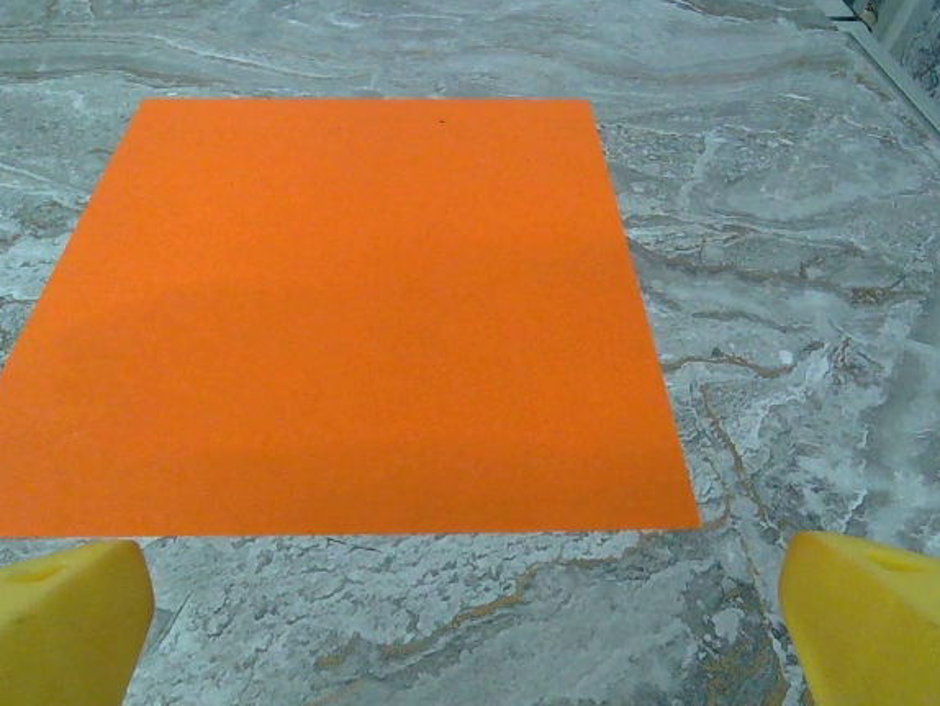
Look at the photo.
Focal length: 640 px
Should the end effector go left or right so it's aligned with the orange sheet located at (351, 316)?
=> Left.
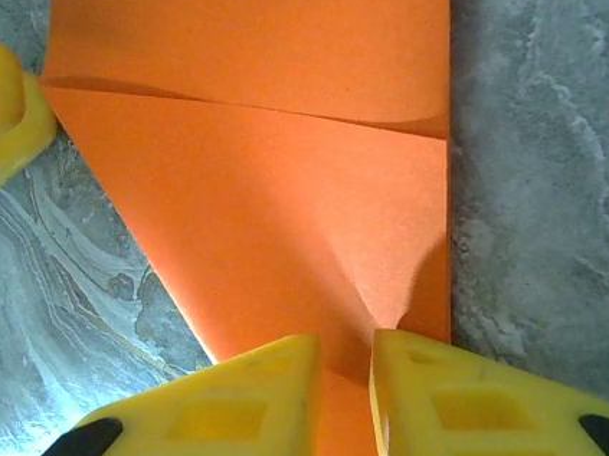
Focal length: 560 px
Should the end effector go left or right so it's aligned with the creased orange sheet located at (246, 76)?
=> Left.
